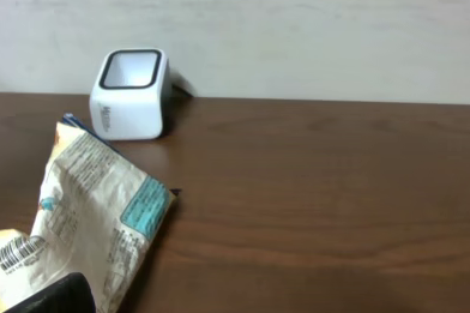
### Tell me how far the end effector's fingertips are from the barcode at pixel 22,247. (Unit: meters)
Approximately 0.181 metres.

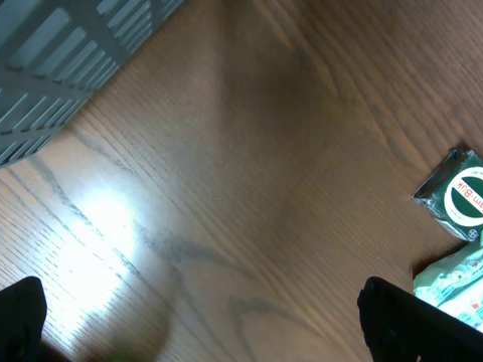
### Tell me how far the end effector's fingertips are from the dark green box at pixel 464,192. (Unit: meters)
Approximately 0.316 metres.

